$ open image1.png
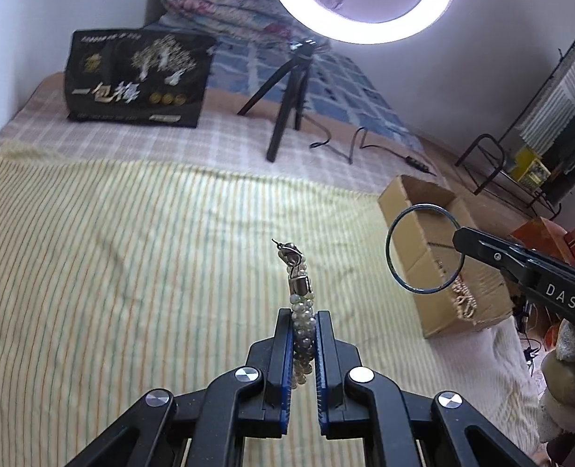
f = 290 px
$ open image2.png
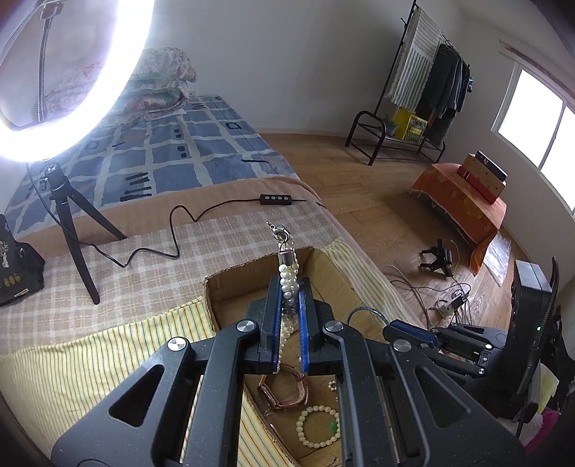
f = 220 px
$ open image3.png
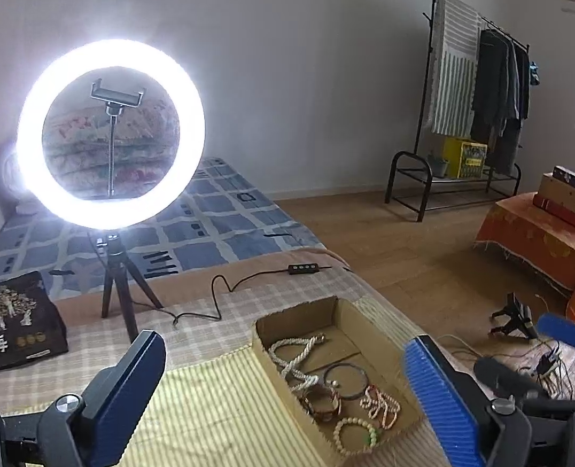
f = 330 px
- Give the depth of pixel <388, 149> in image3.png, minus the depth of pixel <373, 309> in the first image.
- 76.5 inches
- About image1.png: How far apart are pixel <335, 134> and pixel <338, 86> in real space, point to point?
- 17.6 inches
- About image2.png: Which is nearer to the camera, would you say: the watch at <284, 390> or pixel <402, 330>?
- pixel <402, 330>
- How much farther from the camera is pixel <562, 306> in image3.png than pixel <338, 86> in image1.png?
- 10.8 inches
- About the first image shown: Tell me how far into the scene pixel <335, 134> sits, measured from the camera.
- 23.0 inches
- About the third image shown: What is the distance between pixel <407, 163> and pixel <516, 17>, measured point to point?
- 85.5 inches
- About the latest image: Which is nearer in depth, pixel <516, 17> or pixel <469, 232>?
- pixel <469, 232>
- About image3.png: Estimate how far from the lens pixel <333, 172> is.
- 84.4 inches
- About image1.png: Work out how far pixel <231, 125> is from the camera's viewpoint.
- 18.4 inches
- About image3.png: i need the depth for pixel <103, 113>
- 39.0 inches
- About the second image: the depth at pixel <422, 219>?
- 49.0 inches
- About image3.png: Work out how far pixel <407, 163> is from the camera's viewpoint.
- 87.1 inches
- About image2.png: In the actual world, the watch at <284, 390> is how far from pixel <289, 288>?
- 7.8 inches
